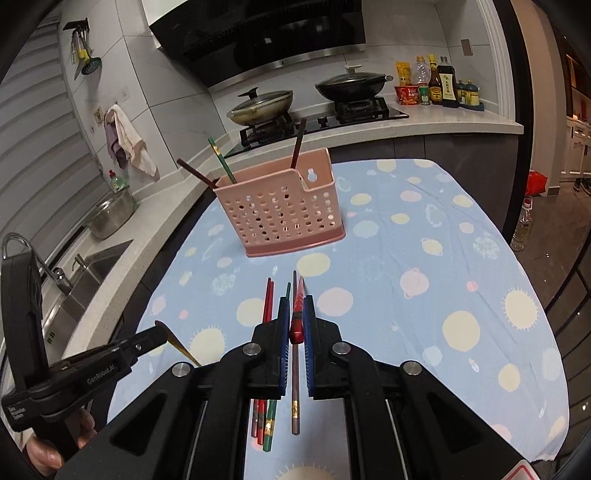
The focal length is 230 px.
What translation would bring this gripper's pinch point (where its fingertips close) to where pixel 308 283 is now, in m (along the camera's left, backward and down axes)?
(-0.016, -0.209, 0.015)

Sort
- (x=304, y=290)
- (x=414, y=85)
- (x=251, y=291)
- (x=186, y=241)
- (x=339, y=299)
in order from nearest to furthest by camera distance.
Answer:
(x=339, y=299), (x=304, y=290), (x=251, y=291), (x=186, y=241), (x=414, y=85)

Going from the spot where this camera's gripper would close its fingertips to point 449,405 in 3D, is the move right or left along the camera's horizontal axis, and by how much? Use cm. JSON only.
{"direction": "right", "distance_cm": 4.4}

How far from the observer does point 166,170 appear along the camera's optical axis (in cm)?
81.3

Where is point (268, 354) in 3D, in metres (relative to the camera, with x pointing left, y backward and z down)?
(0.010, -0.078, 0.039)

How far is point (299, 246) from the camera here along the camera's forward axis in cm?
39.9

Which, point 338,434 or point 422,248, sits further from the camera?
point 422,248

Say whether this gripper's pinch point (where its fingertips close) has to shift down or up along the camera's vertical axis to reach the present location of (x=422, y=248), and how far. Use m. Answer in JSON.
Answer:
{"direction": "up", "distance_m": 0.036}

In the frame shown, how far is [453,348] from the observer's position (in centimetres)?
19.7

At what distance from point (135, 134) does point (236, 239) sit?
28.20 inches

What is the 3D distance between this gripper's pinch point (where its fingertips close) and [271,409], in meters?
0.16

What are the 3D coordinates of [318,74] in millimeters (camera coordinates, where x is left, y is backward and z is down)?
(-118, -981, -944)

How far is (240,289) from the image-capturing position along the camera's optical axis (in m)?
0.36

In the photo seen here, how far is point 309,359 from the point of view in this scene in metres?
0.08

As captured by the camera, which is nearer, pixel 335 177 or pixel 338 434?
pixel 338 434

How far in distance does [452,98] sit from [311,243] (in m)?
1.05

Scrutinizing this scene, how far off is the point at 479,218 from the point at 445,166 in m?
0.51

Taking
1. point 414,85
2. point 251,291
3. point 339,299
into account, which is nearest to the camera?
point 339,299

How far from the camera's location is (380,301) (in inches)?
10.93

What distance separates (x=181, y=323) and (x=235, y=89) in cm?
128.2

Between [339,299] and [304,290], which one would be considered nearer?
[339,299]

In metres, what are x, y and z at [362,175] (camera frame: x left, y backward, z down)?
(-0.165, -0.536, -0.180)

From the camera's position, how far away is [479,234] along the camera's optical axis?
0.30m

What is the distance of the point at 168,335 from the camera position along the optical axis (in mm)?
182

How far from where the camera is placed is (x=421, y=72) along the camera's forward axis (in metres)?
0.82

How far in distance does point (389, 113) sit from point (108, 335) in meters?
1.14

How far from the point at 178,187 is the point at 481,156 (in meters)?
1.22
